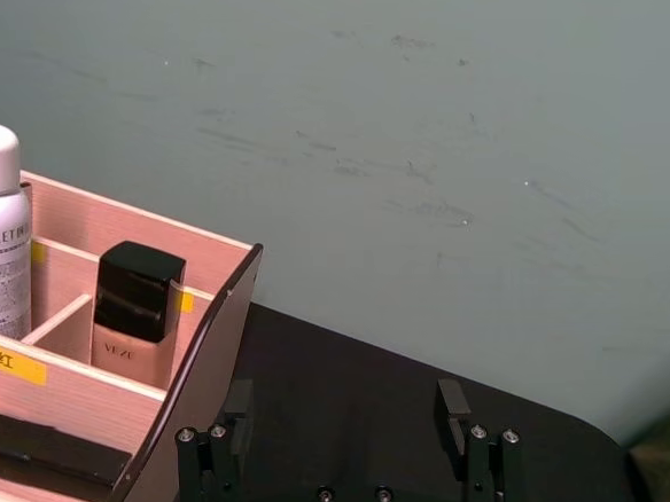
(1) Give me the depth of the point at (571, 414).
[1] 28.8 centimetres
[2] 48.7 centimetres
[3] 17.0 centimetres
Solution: [2] 48.7 centimetres
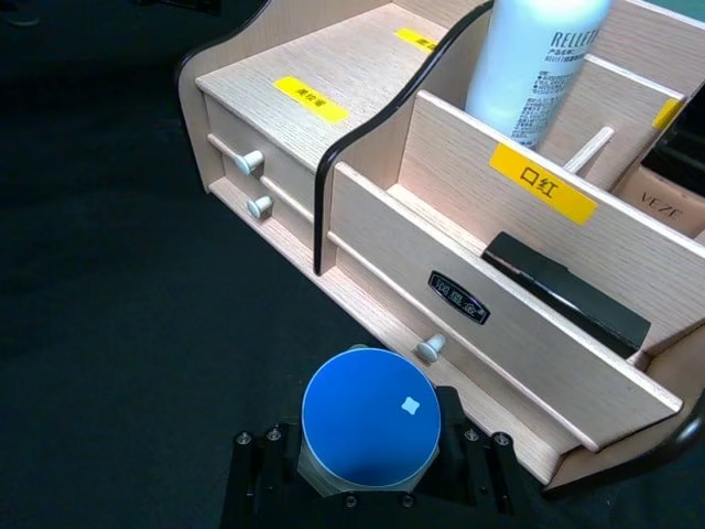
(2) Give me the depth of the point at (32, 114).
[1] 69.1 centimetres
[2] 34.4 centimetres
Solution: [2] 34.4 centimetres
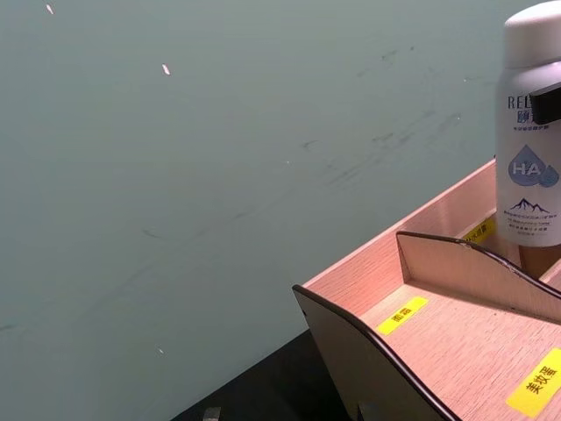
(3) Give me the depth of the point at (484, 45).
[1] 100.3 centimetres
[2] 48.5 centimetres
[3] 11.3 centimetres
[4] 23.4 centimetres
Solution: [2] 48.5 centimetres
